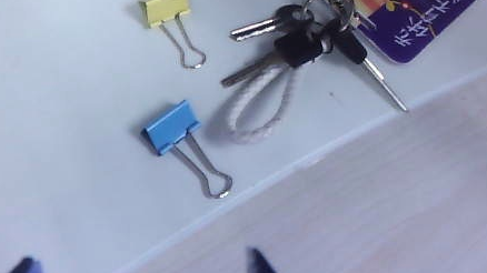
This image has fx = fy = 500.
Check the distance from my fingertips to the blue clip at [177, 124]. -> roughly 14.7 centimeters
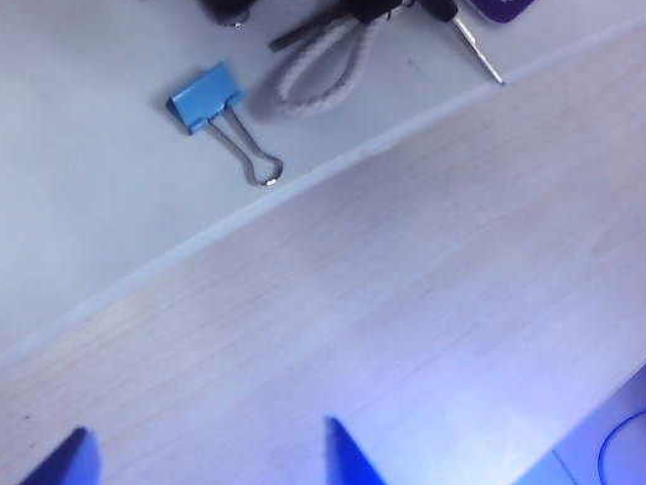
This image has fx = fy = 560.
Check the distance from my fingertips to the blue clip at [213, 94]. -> roughly 14.1 centimeters
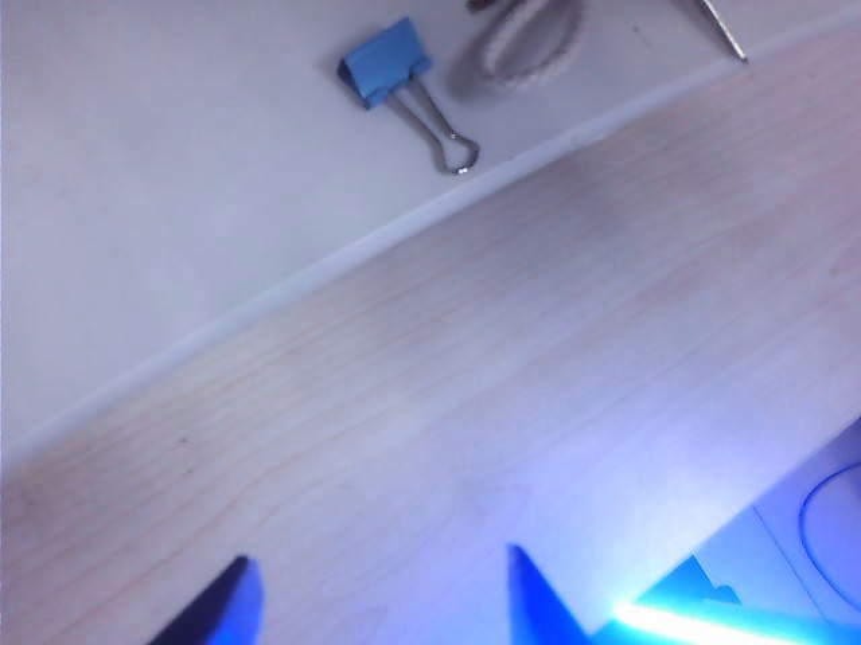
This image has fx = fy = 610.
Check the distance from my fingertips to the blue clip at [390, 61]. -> roughly 14.9 centimeters
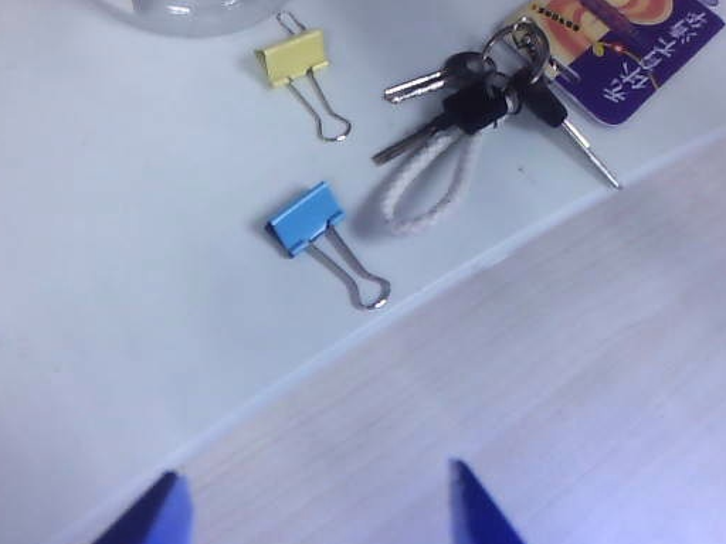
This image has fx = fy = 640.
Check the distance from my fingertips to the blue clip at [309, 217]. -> roughly 14.0 centimeters
